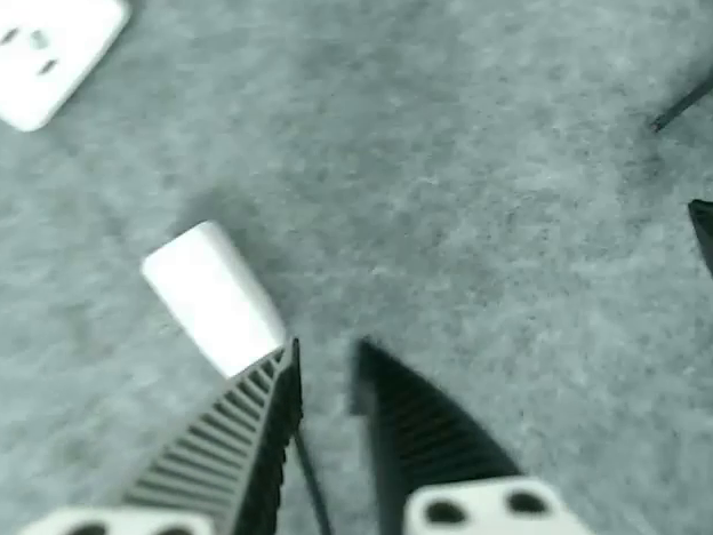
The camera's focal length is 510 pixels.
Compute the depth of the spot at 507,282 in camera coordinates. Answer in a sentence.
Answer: The spot at 507,282 lies at roughly 7.3 inches from the camera.
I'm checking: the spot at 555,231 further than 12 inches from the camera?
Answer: no
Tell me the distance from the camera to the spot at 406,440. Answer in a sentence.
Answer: The spot at 406,440 sits 3.6 inches from the camera.
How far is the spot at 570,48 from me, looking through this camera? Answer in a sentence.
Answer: Looking through the camera, the spot at 570,48 is about 7.1 inches away.
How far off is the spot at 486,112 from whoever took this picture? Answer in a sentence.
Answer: The depth of the spot at 486,112 is 7.1 inches.
